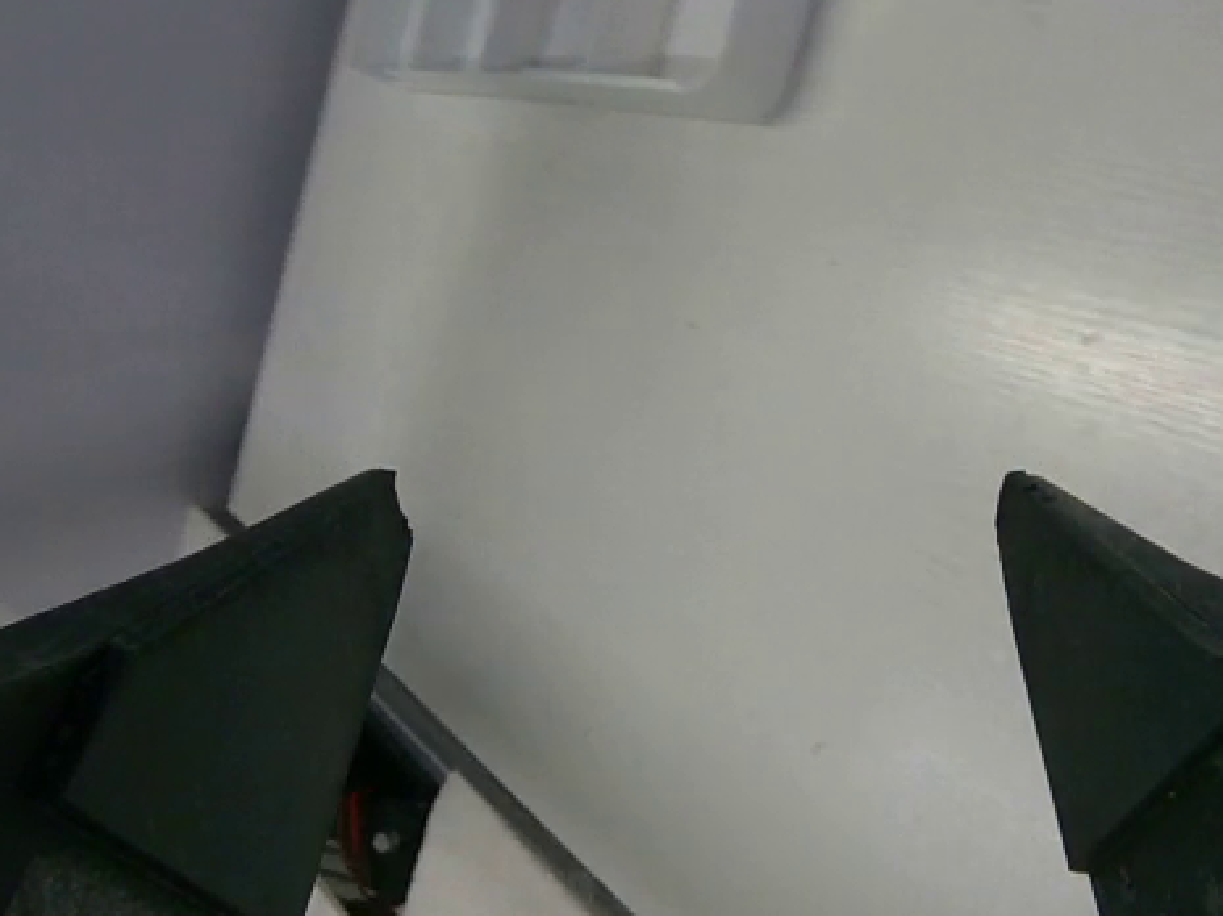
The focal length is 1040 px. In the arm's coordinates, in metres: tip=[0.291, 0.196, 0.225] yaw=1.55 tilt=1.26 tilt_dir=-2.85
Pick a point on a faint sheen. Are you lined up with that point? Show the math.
Faint sheen: at (1137, 359)
Spot straight below the gripper: (1215, 567)
Gap right in the image ≈ -0.014 m
Gap up in the image ≈ 0.063 m
Image right, in the arm's axes = (cos(yaw), sin(yaw)) = (cos(1.55), sin(1.55)) = (0.021, 1.000)
Image up, in the arm's axes = (-sin(yaw), cos(yaw)) = (-1.000, 0.021)
Move = gap right * image right + gap up * image up = -0.014 * (0.021, 1.000) + 0.063 * (-1.000, 0.021) = (-0.063, -0.013) m
Target = tip + move = (0.291, 0.196) + (-0.063, -0.013) = (0.228, 0.183) m
Length of the move = sqrt((-0.063)^2 + (-0.013)^2) = 0.064 m
Lined up (within 0.02 m)? 0.064 >= 0.02, so no
